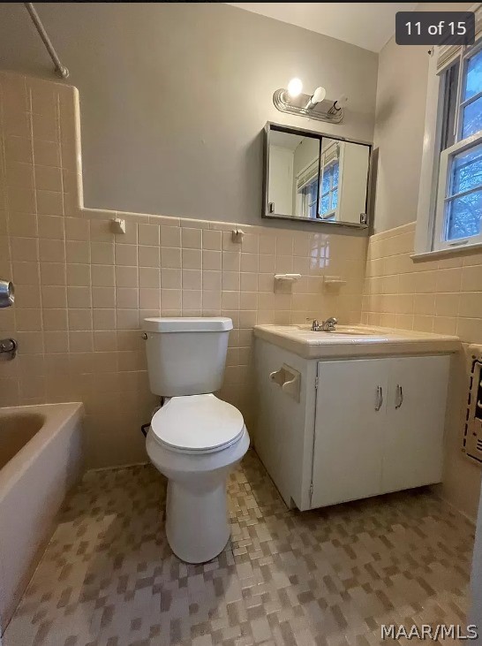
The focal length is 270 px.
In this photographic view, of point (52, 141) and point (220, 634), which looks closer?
point (220, 634)

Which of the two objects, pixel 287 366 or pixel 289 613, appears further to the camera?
pixel 287 366

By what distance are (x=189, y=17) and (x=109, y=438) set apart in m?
2.22

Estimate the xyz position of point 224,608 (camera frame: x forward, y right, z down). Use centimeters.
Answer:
(82, -5, 86)

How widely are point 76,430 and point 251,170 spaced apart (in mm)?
1653

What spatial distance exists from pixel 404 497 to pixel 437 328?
83 centimetres

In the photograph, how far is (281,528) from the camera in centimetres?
111

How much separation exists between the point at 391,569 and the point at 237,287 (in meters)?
1.35

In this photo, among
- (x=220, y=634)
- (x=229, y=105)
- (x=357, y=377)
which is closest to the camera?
(x=220, y=634)

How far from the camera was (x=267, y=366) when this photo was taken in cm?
142

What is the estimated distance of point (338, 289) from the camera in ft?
5.70

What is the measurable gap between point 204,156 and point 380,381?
1.43 meters

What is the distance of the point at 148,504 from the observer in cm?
123

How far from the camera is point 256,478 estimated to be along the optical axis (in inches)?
55.8

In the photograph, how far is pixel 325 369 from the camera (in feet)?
3.44

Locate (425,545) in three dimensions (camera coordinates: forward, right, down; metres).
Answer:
(1.04, 0.71, 0.86)

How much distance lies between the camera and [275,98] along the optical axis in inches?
59.7

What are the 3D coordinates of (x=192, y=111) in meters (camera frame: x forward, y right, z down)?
(1.43, -0.25, -1.12)

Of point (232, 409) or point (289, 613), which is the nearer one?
point (289, 613)

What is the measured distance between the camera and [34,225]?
4.16 feet

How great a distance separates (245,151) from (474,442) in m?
1.79

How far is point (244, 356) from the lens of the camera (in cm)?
162

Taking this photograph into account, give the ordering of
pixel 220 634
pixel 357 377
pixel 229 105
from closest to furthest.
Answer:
pixel 220 634, pixel 357 377, pixel 229 105
